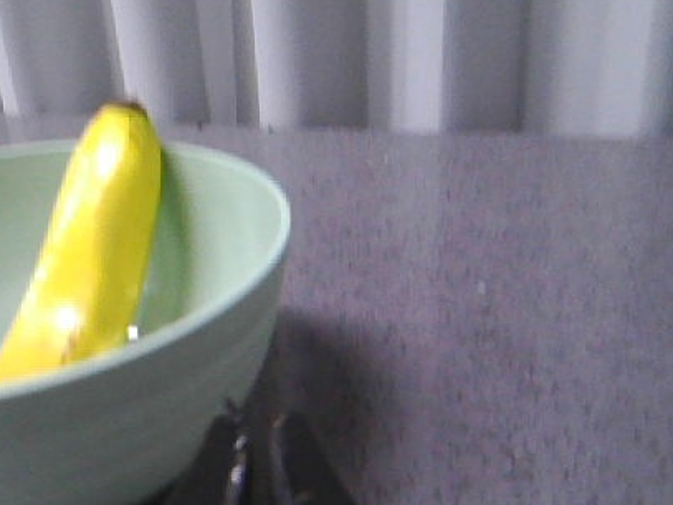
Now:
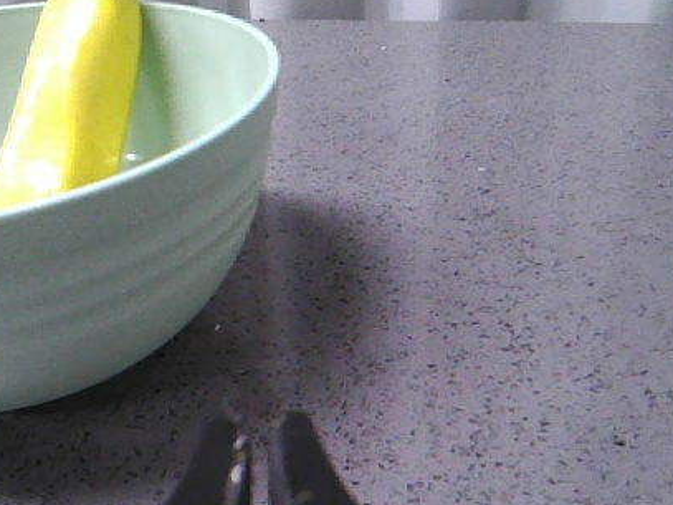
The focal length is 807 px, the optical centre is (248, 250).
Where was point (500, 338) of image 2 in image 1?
[501, 465]
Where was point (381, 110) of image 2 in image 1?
[385, 223]
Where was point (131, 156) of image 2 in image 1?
[149, 286]
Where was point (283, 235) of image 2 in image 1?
[293, 354]
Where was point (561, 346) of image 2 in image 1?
[560, 475]
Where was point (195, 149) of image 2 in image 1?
[215, 307]
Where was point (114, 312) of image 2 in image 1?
[138, 454]
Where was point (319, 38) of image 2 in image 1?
[326, 148]
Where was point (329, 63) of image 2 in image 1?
[335, 174]
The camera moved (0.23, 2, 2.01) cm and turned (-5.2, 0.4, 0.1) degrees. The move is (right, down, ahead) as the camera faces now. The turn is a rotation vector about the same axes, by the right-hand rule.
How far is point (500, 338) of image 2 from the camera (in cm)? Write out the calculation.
In image 1: (501, 465)
Lens distortion: small
Without the rotation = (501, 465) rotated by (5.2, -0.4, -0.1) degrees = (490, 387)
Shift in y = 387 - 338 = 49 px
Pixels from centre = 387 - 250 = 137 px
Depth = (focal length * move down - pixels from centre * move ahead) / shift = (807 * 2 - 137 * 2.01) / 49 = (1614 - 275.37) / 49 = 1338.63 / 49 = 27.3 cm
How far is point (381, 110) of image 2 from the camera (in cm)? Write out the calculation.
In image 1: (385, 223)
Lens distortion: small
Without the rotation = (385, 223) rotated by (5.2, -0.4, -0.1) degrees = (380, 149)
Shift in y = 149 - 110 = 39 px
Pixels from centre = 149 - 250 = -101 px
Depth = (focal length * move down - pixels from centre * move ahead) / shift = (807 * 2 - (-101) * 2.01) / 39 = (1614 - (-203.01)) / 39 = 1817.01 / 39 = 46.6 cm
